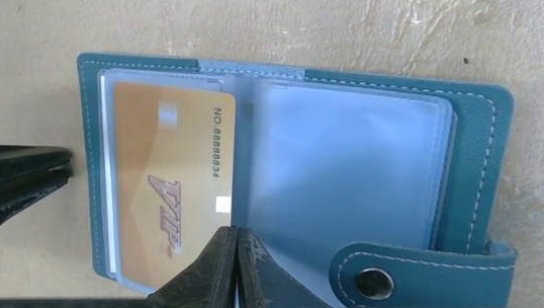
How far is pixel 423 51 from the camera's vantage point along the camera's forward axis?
5.26 inches

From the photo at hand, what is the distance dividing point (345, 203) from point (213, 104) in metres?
0.055

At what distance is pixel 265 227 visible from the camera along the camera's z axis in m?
0.155

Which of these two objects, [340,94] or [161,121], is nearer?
[340,94]

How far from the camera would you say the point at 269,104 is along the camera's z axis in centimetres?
14.7

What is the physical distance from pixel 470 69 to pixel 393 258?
6.0cm

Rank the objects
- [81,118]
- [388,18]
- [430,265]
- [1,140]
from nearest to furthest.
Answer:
1. [430,265]
2. [388,18]
3. [81,118]
4. [1,140]

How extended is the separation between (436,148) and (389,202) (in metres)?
0.021

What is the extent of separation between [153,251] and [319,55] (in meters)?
0.101

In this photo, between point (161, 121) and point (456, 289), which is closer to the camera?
point (456, 289)

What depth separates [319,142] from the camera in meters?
0.142

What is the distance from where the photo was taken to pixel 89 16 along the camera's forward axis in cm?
17.9

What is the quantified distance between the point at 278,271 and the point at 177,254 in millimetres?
82

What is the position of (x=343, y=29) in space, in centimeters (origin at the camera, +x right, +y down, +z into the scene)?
(2.2, -3.9, 14.1)

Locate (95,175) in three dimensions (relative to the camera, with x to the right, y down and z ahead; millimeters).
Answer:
(-77, 9, 185)

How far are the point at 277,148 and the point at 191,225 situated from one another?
4.7cm

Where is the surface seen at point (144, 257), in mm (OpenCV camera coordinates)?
(-54, 43, 180)

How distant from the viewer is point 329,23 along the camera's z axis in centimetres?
14.2

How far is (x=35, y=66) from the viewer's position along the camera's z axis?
0.197 m

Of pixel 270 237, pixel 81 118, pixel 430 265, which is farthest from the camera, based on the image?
pixel 81 118

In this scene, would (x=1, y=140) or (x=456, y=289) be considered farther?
(x=1, y=140)

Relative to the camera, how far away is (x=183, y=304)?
0.258 ft

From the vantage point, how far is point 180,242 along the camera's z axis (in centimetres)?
16.9
